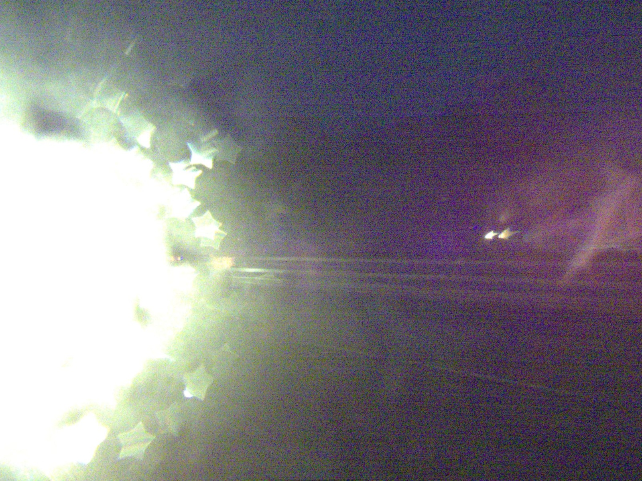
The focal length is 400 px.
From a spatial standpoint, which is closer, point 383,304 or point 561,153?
point 383,304

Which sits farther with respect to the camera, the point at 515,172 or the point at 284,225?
the point at 284,225

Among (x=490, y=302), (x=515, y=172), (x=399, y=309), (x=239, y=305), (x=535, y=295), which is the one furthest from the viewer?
(x=515, y=172)

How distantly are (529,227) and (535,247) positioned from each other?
148 inches

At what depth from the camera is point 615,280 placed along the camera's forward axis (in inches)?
327

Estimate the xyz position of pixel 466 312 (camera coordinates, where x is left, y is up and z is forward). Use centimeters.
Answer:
(-373, -180, 1030)

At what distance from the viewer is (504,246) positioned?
37.3m

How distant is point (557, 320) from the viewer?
897cm

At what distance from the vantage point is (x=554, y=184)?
103 feet

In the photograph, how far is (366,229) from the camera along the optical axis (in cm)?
4363

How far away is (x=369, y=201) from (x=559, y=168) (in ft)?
55.8

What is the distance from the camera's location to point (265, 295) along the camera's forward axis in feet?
50.4

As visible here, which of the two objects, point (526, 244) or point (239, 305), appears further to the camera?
point (526, 244)

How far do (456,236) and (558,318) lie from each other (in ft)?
120

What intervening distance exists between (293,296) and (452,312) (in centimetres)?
581

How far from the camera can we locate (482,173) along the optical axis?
3537 centimetres

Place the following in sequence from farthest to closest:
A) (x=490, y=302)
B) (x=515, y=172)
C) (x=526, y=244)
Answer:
(x=515, y=172) → (x=526, y=244) → (x=490, y=302)

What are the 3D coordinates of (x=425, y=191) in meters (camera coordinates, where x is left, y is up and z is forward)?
(-10.92, 4.97, 41.79)

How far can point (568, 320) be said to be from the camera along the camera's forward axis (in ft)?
29.2

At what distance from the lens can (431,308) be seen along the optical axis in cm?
1109

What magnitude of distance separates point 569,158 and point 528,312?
1155 inches

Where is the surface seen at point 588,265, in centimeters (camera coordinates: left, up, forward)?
(-664, -60, 995)

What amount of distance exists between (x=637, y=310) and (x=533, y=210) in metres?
27.7
